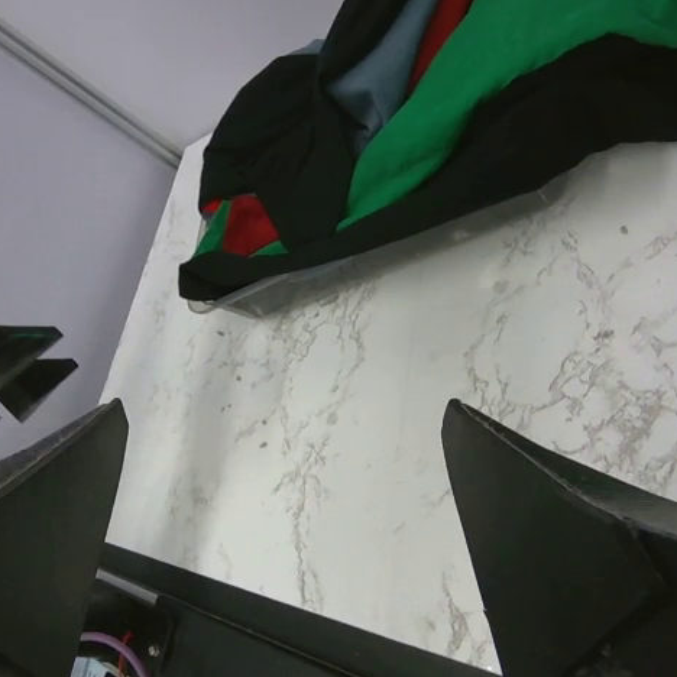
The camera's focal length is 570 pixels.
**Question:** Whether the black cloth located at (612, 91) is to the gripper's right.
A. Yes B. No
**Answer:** A.

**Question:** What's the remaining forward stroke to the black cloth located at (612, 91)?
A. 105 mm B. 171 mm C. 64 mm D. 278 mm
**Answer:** D.

